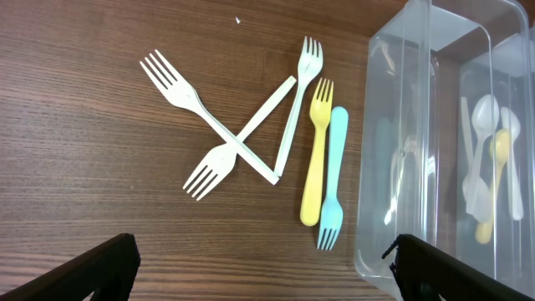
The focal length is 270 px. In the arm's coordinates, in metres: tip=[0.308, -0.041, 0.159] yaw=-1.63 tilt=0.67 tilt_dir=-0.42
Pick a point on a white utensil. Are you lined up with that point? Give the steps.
White utensil: at (175, 88)
Where the gripper would land if it went straight down: (217, 214)
Gap right in the image: about -0.044 m
Gap up in the image: about 0.121 m
Image right, in the arm's axes = (cos(yaw), sin(yaw)) = (cos(-1.63), sin(-1.63)) = (-0.059, -0.998)
Image up, in the arm's axes = (-sin(yaw), cos(yaw)) = (0.998, -0.059)
Move = gap right * image right + gap up * image up = -0.044 * (-0.059, -0.998) + 0.121 * (0.998, -0.059) = (0.123, 0.037) m
Target = tip + move = (0.308, -0.041) + (0.123, 0.037) = (0.431, -0.004) m
Length of the move = sqrt(0.123^2 + 0.037^2) = 0.128 m
Lined up (within 0.02 m)? 0.128 >= 0.02, so no
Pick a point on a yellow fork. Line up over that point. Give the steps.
Yellow fork: at (322, 100)
Where the gripper would land if it went straight down: (217, 214)
Gap right in the image: about 0.112 m
Gap up in the image: about 0.125 m
Image right, in the arm's axes = (cos(yaw), sin(yaw)) = (cos(-1.63), sin(-1.63)) = (-0.059, -0.998)
Image up, in the arm's axes = (-sin(yaw), cos(yaw)) = (0.998, -0.059)
Move = gap right * image right + gap up * image up = 0.112 * (-0.059, -0.998) + 0.125 * (0.998, -0.059) = (0.118, -0.119) m
Target = tip + move = (0.308, -0.041) + (0.118, -0.119) = (0.426, -0.160) m
Length of the move = sqrt(0.118^2 + (-0.119)^2) = 0.168 m
Lined up to begin with (within 0.02 m)? 0.168 >= 0.02, so no
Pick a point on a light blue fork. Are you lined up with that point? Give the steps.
Light blue fork: at (331, 220)
Where the gripper would land if it went straight down: (217, 214)
Gap right in the image: about 0.118 m
Gap up in the image: about -0.005 m
Image right, in the arm's axes = (cos(yaw), sin(yaw)) = (cos(-1.63), sin(-1.63)) = (-0.059, -0.998)
Image up, in the arm's axes = (-sin(yaw), cos(yaw)) = (0.998, -0.059)
Move = gap right * image right + gap up * image up = 0.118 * (-0.059, -0.998) + (-0.005) * (0.998, -0.059) = (-0.012, -0.117) m
Target = tip + move = (0.308, -0.041) + (-0.012, -0.117) = (0.296, -0.158) m
Length of the move = sqrt((-0.012)^2 + (-0.117)^2) = 0.118 m
Lined up (within 0.02 m)? 0.118 >= 0.02, so no
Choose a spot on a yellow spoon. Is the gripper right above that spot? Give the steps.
Yellow spoon: at (483, 230)
Where the gripper would land if it went straight down: (217, 214)
Gap right in the image: about 0.333 m
Gap up in the image: about -0.022 m
Image right, in the arm's axes = (cos(yaw), sin(yaw)) = (cos(-1.63), sin(-1.63)) = (-0.059, -0.998)
Image up, in the arm's axes = (-sin(yaw), cos(yaw)) = (0.998, -0.059)
Move = gap right * image right + gap up * image up = 0.333 * (-0.059, -0.998) + (-0.022) * (0.998, -0.059) = (-0.042, -0.331) m
Target = tip + move = (0.308, -0.041) + (-0.042, -0.331) = (0.266, -0.372) m
Length of the move = sqrt((-0.042)^2 + (-0.331)^2) = 0.334 m
Lined up (within 0.02 m)? 0.334 >= 0.02, so no
